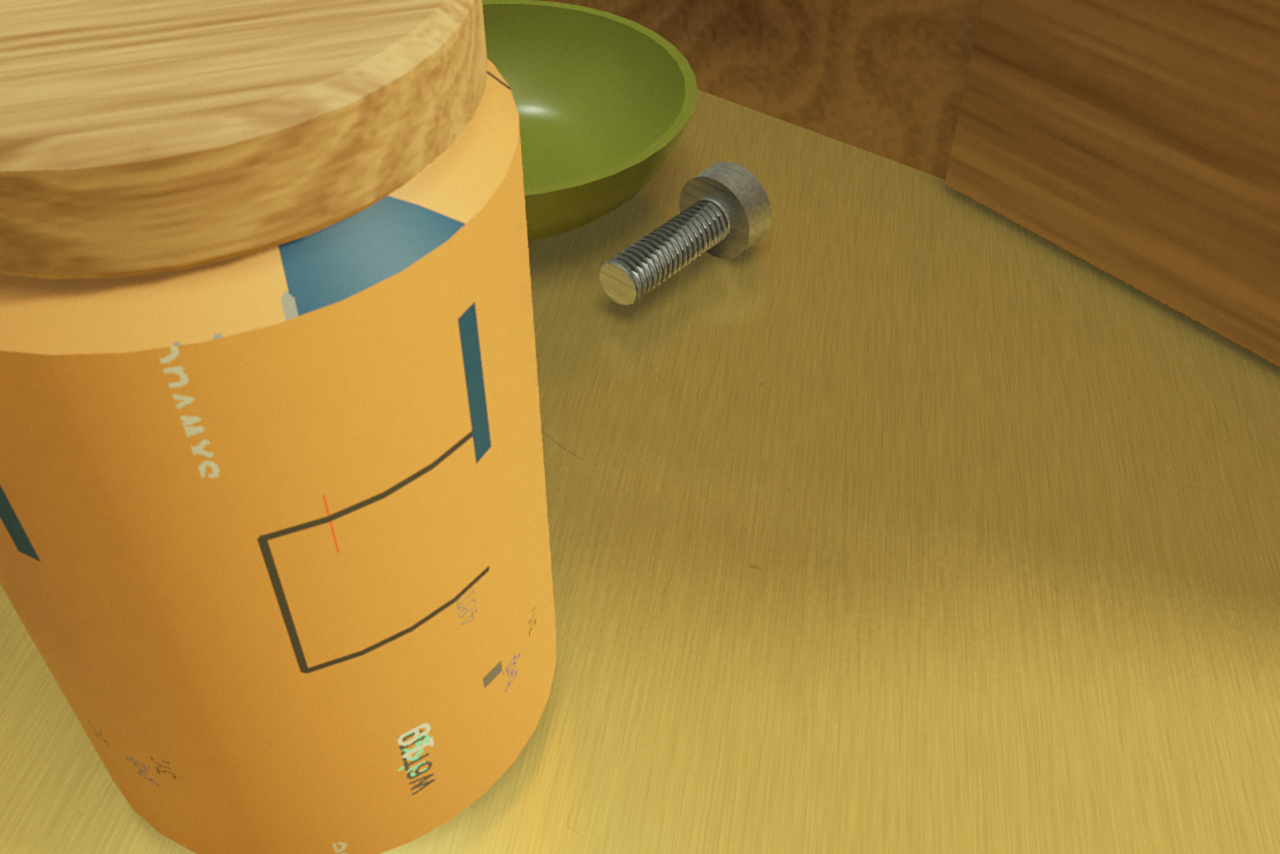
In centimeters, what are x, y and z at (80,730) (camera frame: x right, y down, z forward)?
(-9.8, 5.3, 21.0)

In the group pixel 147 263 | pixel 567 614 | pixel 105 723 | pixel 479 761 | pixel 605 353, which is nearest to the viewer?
pixel 147 263

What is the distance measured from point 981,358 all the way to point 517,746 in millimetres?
149

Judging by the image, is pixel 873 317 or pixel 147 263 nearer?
pixel 147 263

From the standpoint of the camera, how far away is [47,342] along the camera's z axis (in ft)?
0.373

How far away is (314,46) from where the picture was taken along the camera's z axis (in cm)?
11.6

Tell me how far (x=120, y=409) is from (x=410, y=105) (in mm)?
42

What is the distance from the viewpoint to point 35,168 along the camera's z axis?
10.4 cm

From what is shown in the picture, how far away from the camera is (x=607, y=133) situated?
0.343 m

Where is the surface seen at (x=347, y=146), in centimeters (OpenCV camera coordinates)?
(-2.8, -2.7, 11.5)

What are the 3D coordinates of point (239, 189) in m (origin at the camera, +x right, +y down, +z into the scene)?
(-0.037, -0.022, 0.110)

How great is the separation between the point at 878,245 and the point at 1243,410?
97 millimetres

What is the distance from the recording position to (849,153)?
35.0 centimetres

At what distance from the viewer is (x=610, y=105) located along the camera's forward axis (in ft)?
1.135

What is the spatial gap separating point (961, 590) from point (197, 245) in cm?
16.7

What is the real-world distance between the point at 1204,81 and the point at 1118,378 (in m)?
0.067

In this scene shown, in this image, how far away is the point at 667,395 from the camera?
27.4 cm

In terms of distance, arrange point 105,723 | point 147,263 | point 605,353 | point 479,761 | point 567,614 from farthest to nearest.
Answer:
point 605,353
point 567,614
point 479,761
point 105,723
point 147,263

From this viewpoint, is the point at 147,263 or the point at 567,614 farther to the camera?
the point at 567,614

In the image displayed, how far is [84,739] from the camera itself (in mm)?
209

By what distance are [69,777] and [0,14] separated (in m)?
0.134

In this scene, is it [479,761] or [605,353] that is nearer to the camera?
[479,761]

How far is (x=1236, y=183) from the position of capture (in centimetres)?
26.6
